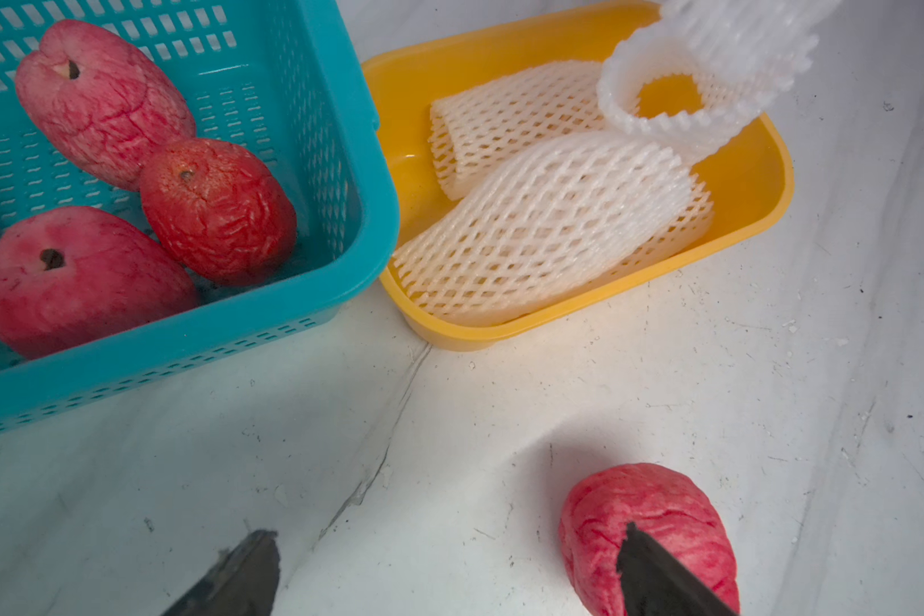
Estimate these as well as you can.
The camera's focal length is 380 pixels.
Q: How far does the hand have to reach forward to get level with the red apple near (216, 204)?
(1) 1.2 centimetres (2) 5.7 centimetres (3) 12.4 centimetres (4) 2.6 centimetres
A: 3
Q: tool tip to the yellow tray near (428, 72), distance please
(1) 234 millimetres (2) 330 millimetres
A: 1
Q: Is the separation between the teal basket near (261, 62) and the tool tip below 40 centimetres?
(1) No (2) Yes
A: 2
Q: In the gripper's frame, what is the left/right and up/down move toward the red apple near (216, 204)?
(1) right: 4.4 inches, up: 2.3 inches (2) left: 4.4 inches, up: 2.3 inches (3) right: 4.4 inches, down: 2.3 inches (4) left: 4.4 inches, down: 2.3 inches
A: 2
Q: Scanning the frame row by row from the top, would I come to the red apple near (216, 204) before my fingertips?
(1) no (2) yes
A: 2
